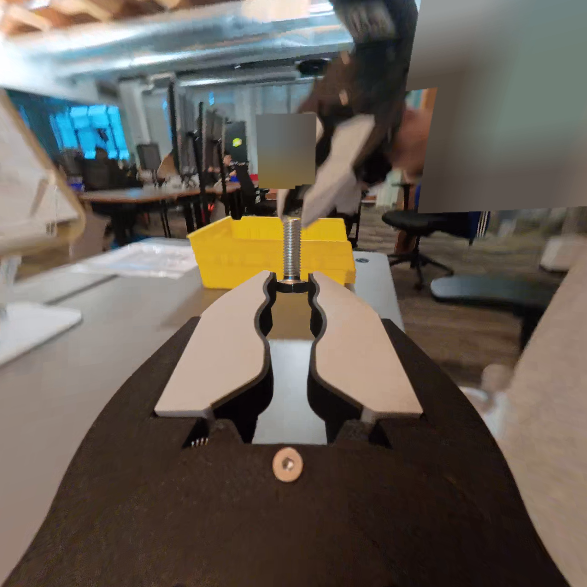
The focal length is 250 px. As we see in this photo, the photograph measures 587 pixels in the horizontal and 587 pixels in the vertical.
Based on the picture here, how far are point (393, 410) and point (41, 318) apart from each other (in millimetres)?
535

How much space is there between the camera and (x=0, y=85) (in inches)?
185.95

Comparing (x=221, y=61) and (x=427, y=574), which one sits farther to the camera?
(x=221, y=61)

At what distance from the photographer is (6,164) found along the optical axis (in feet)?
1.041

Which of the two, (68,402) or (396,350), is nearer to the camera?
(396,350)

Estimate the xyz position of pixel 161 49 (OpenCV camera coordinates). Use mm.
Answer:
(-2367, -4399, 4541)

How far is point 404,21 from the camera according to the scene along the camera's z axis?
0.592 ft

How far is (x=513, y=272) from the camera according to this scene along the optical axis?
2.437 m

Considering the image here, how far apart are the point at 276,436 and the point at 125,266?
0.587 m

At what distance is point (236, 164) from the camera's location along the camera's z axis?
3.521 metres

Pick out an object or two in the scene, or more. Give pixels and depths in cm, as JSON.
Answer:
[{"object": "yellow bin", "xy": [245, 251], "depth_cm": 43.9}, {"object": "upright bolt", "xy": [291, 248], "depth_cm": 13.1}]

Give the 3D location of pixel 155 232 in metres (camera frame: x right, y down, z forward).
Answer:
(-2.221, -0.973, 4.083)

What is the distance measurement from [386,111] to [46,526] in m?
0.248

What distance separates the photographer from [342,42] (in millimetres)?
4050

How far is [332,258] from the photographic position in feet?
1.382

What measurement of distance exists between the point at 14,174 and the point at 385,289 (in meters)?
0.575

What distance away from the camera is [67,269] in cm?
60.1
